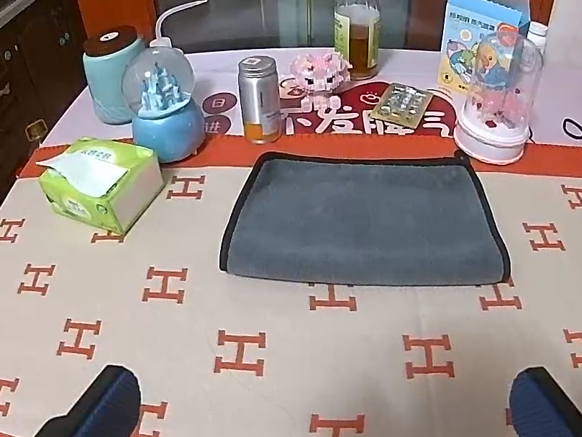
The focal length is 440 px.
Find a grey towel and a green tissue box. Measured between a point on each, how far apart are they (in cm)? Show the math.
Grey towel: at (363, 219), depth ~ 48.9 cm
Green tissue box: at (102, 185), depth ~ 45.2 cm
Gap across the image ~ 29.5 cm
Depth gap = 48.9 - 45.2 = 3.7 cm
Distance = sqrt(gap across the image**2 + depth gap**2) = sqrt(29.5**2 + 3.7**2) = 29.7 cm
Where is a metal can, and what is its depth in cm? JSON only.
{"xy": [260, 109], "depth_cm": 55.5}
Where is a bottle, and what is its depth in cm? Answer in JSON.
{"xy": [356, 23], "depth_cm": 62.8}
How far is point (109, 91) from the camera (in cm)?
59.0
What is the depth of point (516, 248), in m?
0.474
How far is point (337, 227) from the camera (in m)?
0.481
